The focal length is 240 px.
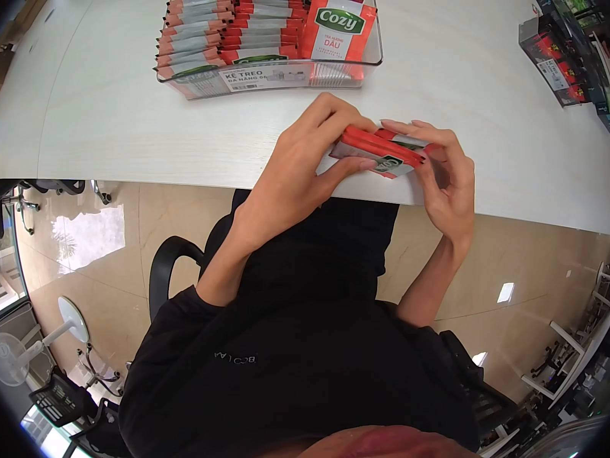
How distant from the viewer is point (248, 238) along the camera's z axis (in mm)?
220

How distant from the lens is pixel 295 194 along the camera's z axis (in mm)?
192

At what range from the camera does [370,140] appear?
0.180 metres

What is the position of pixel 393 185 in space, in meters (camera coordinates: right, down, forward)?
(0.100, -0.049, 0.249)

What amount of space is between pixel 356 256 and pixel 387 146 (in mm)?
329

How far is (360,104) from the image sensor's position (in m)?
0.228

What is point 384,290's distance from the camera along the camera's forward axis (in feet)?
3.647

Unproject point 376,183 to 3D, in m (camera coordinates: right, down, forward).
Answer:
(0.079, -0.049, 0.247)

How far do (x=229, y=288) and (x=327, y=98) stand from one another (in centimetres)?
25.8

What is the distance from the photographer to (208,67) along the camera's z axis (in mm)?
155

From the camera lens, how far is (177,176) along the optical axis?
22.5cm

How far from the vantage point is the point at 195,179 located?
0.230 m

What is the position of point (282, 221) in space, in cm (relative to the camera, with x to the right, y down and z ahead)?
(-2.0, -0.7, 20.8)

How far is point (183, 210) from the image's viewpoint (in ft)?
3.193

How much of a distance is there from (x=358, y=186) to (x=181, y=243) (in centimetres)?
42.6
